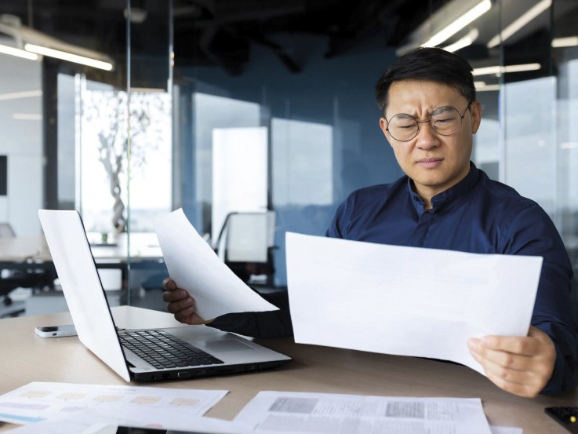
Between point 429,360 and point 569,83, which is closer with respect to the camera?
point 429,360

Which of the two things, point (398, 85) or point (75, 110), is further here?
point (75, 110)

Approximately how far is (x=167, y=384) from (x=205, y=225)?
358 cm

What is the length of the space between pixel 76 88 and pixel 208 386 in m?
3.83

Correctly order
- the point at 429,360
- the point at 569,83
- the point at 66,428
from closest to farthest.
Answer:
the point at 66,428 → the point at 429,360 → the point at 569,83

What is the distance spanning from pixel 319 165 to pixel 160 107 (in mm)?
1253

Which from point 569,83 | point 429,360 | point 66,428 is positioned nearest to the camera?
point 66,428

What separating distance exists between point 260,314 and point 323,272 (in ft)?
1.69

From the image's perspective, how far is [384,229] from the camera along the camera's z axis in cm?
181

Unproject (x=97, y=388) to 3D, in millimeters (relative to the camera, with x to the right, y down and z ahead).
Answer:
(-343, 306, 1106)

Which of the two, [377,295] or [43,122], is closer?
[377,295]

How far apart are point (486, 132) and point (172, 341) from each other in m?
3.36

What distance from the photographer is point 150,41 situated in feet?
14.9

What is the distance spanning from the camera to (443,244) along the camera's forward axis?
165 cm

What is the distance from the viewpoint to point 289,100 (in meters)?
4.58

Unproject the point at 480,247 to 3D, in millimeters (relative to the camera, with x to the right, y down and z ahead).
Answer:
(490, 78, 1572)

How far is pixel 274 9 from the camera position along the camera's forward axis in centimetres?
463

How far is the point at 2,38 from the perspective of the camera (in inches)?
174

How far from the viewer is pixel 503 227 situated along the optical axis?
154cm

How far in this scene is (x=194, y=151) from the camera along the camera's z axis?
4655 mm

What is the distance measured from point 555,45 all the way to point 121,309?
332 centimetres

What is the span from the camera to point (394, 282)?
978 millimetres

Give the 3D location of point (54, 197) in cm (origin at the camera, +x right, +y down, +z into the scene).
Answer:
(-168, -14, 443)
